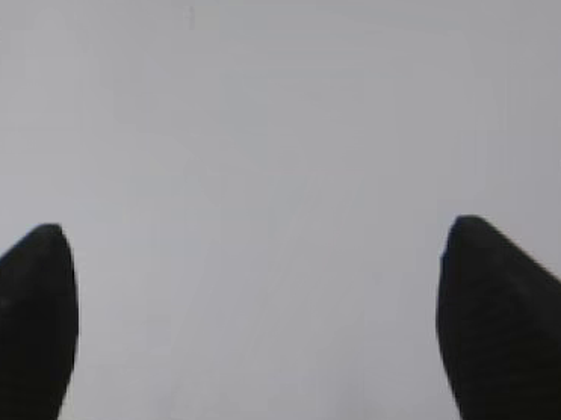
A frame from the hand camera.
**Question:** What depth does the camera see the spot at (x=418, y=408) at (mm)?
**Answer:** Estimated at 333 mm.

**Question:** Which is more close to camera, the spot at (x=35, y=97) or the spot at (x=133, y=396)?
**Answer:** The spot at (x=133, y=396) is the nearer one.

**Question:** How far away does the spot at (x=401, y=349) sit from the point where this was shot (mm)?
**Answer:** Depth: 344 mm.

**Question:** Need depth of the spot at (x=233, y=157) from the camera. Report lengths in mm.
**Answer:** That's 384 mm.

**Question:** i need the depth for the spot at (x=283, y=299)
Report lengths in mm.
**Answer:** It's roughly 351 mm from the lens.

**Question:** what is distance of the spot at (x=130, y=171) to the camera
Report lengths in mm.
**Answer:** 377 mm from the camera.

